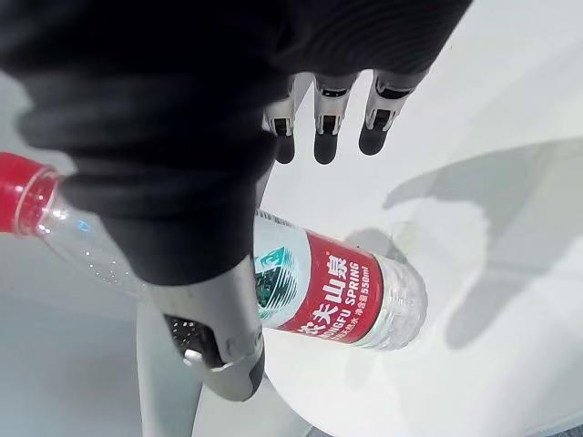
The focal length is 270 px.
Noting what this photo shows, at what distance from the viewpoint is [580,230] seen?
0.373 feet

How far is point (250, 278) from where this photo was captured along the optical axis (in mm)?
71

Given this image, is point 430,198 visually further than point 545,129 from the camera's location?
Yes

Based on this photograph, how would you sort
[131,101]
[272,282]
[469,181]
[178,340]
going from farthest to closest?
[469,181] → [272,282] → [178,340] → [131,101]

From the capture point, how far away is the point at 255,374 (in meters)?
0.08

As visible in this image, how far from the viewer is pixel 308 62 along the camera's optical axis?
6.0cm

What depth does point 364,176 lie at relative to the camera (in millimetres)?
284

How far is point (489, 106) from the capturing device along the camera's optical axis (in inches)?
7.11

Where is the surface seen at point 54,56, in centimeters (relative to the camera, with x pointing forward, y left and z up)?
(4.0, 3.4, 2.5)

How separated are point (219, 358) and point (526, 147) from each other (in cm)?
18.4

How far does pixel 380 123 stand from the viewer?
136mm

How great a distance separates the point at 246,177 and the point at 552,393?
14.0 centimetres

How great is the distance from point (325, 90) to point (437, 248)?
0.12 meters

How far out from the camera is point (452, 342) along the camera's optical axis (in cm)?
14.4

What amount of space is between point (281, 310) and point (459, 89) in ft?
0.71

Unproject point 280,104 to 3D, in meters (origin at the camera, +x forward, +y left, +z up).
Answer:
(0.142, 0.002, 0.065)

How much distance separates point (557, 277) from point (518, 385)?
48 millimetres

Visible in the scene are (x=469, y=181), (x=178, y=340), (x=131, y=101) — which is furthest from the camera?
(x=469, y=181)

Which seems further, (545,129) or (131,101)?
(545,129)

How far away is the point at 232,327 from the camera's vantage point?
0.07 metres

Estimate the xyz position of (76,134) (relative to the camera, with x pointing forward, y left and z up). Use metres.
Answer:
(0.045, 0.034, 0.016)

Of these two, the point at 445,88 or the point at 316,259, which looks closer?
the point at 316,259

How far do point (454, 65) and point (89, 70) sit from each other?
0.904ft
